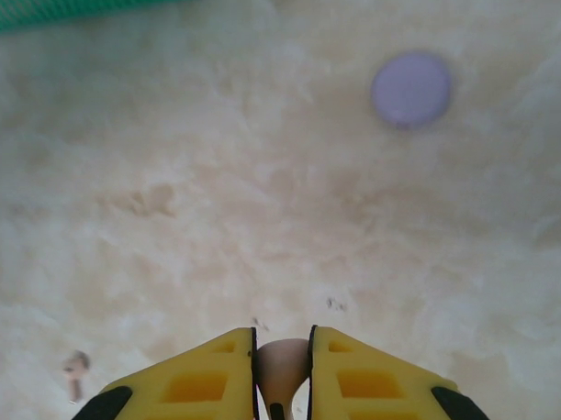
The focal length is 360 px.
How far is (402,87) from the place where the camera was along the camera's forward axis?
22.8 cm

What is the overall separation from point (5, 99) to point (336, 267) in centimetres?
37.4

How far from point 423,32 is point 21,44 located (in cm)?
39.5

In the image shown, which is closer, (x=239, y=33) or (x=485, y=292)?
(x=485, y=292)

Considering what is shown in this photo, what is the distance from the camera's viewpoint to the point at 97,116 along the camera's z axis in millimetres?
325

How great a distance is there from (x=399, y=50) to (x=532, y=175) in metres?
0.12

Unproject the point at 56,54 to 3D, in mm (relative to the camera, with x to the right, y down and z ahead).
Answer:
(-223, -155, 357)

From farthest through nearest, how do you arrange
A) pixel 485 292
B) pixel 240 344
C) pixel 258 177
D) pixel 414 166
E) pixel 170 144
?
pixel 170 144 → pixel 258 177 → pixel 414 166 → pixel 485 292 → pixel 240 344

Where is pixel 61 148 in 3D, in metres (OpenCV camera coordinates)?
(-0.202, -0.057, 0.330)

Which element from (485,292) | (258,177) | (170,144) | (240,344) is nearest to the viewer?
(240,344)

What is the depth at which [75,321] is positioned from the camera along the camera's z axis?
288mm

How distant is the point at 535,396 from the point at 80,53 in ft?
1.46

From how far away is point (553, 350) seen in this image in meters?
0.19

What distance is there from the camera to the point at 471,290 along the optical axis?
0.21 m

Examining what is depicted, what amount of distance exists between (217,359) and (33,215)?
329mm

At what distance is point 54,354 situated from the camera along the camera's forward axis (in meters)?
0.29

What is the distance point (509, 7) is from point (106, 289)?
35.4 cm

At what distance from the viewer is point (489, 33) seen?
0.24 metres

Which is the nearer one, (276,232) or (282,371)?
(282,371)

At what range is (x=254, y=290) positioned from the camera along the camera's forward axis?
25.0cm

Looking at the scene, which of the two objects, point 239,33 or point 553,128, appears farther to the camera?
point 239,33

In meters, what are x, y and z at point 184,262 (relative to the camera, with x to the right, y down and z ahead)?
(-0.072, 0.040, 0.270)

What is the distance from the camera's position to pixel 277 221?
10.06 inches
